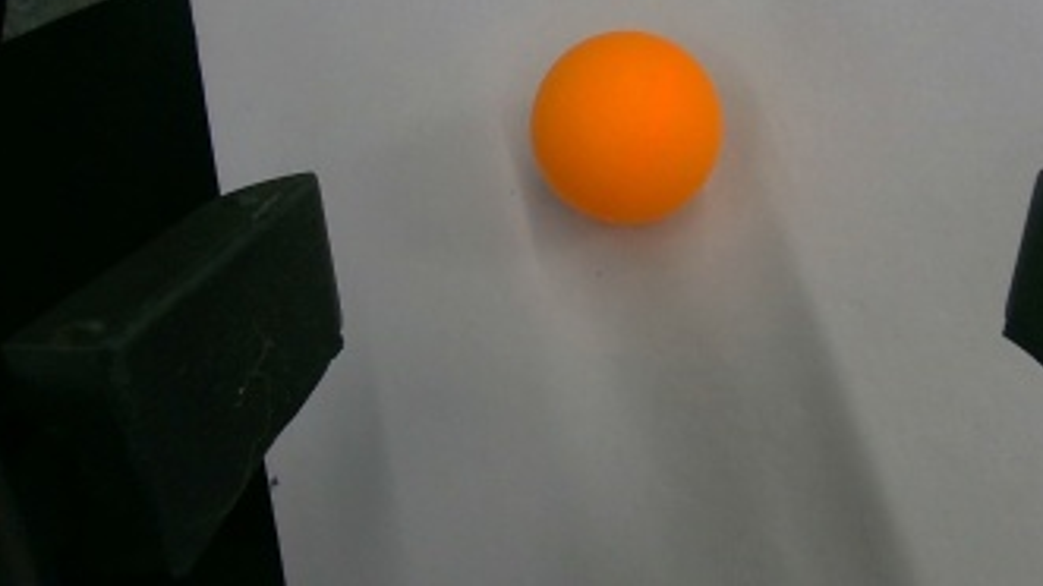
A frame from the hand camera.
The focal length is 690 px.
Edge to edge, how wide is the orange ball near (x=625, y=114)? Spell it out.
four centimetres
